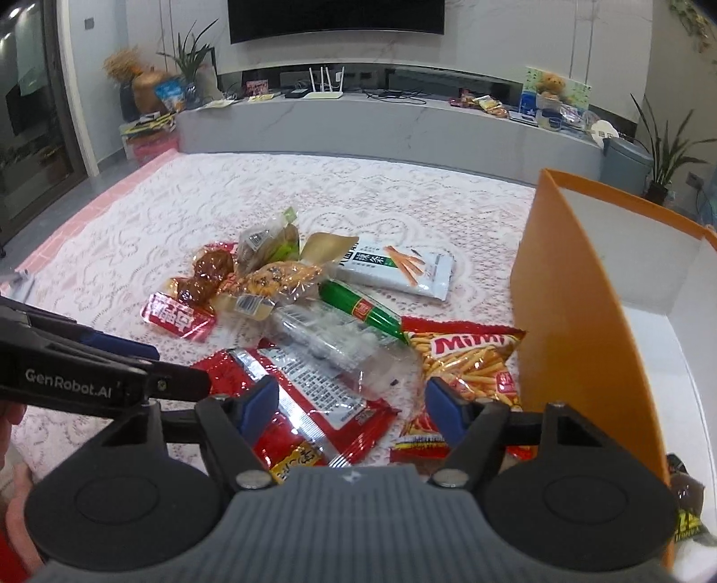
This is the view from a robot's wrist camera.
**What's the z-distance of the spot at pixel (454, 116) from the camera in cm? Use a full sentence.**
Seen from the camera, the spot at pixel (454, 116) lies at a depth of 137 centimetres.

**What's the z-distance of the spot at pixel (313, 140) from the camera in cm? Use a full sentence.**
Seen from the camera, the spot at pixel (313, 140) lies at a depth of 166 centimetres.

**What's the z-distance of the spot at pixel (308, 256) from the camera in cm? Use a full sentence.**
Seen from the camera, the spot at pixel (308, 256) lies at a depth of 28 centimetres.

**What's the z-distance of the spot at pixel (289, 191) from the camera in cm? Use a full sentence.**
Seen from the camera, the spot at pixel (289, 191) lies at a depth of 44 centimetres.

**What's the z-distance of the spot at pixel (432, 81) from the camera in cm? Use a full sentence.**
Seen from the camera, the spot at pixel (432, 81) lies at a depth of 153 centimetres.

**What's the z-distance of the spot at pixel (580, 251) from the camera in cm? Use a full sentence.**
Seen from the camera, the spot at pixel (580, 251) lies at a depth of 15 centimetres.

